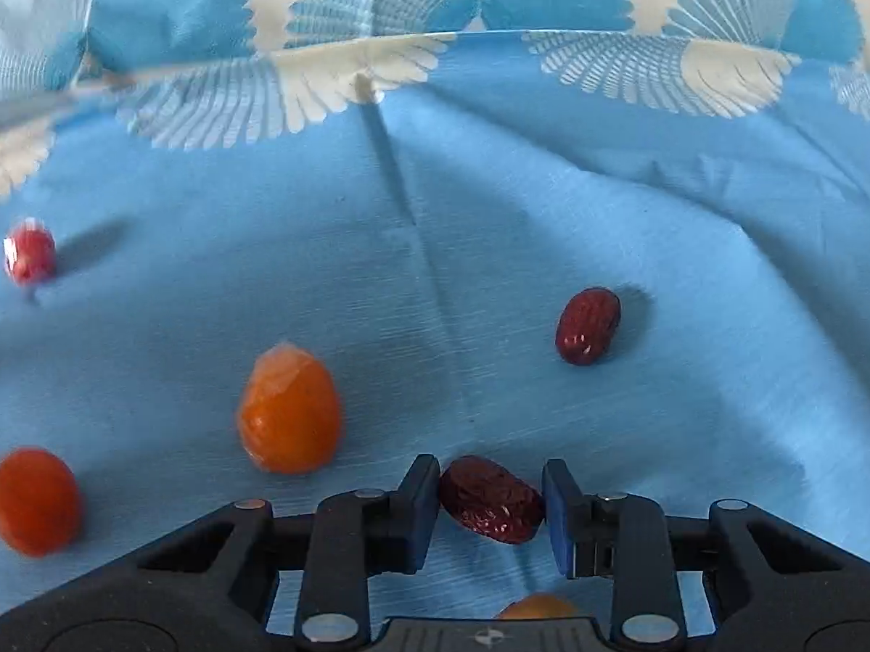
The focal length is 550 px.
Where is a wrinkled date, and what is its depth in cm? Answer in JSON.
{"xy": [490, 499], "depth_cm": 13.1}
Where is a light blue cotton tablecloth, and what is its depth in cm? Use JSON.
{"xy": [679, 308], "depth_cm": 20.5}
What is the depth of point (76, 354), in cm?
17.9
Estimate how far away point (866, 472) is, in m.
0.134
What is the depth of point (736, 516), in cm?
8.5
